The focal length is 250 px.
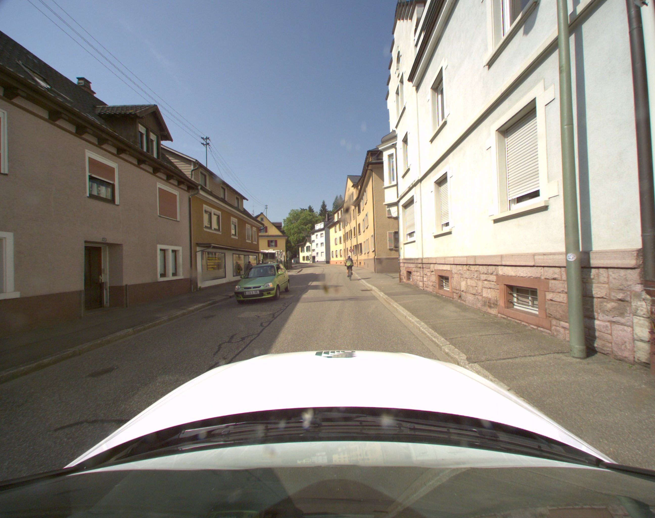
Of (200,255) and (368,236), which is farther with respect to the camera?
(368,236)

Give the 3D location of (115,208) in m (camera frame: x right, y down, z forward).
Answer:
(-7.26, -1.63, 8.21)

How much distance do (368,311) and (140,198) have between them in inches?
373

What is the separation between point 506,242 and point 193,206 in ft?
45.4

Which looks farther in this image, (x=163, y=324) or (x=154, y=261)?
(x=154, y=261)

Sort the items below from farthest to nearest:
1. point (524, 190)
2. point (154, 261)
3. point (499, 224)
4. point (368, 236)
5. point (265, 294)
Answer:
point (368, 236) > point (154, 261) > point (265, 294) > point (499, 224) > point (524, 190)

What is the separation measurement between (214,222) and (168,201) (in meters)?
4.67

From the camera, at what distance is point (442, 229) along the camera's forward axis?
8449mm

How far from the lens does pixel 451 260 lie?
7168 millimetres

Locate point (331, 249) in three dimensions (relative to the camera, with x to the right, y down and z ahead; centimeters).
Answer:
(-7, -206, 6068)

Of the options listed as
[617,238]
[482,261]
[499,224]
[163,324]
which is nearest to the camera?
[617,238]

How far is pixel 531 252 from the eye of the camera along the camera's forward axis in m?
4.30

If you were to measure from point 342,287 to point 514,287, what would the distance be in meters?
8.44

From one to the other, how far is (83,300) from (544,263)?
1103 centimetres

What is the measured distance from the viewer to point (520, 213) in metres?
4.49

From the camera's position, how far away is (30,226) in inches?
230

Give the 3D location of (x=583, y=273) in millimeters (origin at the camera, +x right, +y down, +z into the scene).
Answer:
(3389, 209, 3305)

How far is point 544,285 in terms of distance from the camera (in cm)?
400

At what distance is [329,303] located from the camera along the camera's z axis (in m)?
8.34

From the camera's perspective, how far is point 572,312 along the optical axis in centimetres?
319

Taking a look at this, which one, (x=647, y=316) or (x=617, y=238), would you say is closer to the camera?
(x=647, y=316)

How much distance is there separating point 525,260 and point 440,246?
386 cm

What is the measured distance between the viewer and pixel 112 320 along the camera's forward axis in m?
6.81
